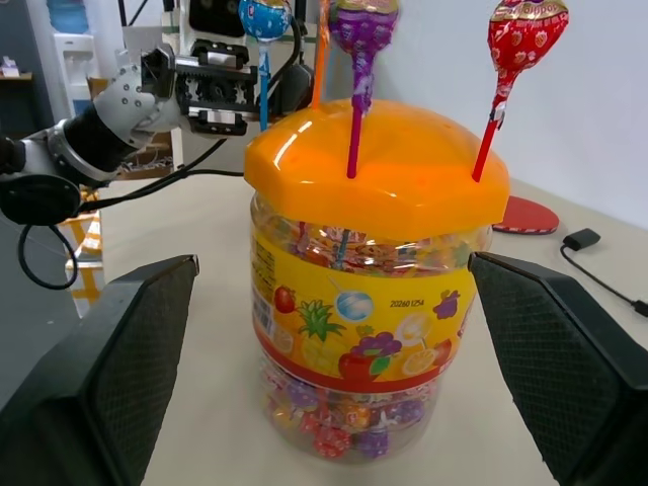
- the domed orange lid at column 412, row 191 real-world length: 12.1 centimetres.
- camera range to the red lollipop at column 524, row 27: 14.0 centimetres.
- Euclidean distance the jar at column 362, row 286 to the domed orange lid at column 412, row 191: 4.8 centimetres.
